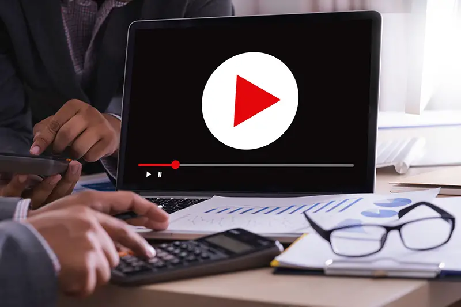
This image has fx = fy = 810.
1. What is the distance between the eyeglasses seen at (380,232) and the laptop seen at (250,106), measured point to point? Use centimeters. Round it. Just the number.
35
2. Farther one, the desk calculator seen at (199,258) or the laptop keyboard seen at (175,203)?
laptop keyboard
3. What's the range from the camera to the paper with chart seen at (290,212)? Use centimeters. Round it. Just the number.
91
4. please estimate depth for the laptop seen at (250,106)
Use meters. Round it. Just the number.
1.08
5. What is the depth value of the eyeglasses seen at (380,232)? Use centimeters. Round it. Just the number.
78
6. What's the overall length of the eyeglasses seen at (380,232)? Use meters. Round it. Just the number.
0.13
